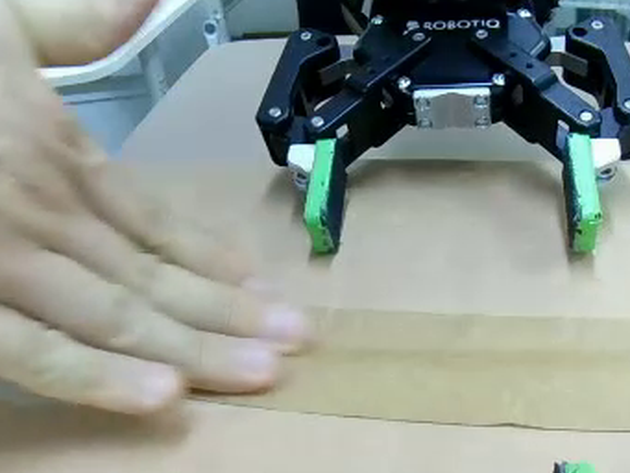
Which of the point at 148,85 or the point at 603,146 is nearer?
the point at 603,146

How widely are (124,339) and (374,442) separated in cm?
7.2

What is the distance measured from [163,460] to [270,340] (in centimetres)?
4.8

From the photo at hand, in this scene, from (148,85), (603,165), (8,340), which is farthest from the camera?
(148,85)

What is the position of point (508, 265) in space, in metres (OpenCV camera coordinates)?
(0.064, 0.009, 0.214)

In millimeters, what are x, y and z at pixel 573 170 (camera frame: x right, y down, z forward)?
(84, -23, 207)

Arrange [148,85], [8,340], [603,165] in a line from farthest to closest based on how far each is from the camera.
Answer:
[148,85] → [603,165] → [8,340]

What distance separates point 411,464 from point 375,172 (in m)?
0.143

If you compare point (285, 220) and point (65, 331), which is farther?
point (285, 220)

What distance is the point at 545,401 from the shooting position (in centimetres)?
16.8

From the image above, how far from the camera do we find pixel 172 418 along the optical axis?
0.576 ft

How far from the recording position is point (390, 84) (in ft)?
0.816

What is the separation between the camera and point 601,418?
0.526 feet

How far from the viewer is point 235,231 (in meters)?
0.249

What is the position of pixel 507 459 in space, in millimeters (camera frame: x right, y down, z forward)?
(48, 54, 153)

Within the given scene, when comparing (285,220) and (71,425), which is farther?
(285,220)

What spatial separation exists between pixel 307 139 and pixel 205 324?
0.088 metres

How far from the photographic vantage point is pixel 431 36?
0.255 m

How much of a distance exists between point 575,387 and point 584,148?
8.2 centimetres

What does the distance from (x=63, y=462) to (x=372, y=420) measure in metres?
0.086

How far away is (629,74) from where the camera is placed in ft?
0.746

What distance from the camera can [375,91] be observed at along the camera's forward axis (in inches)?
9.76

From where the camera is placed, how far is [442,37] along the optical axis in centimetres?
25.4
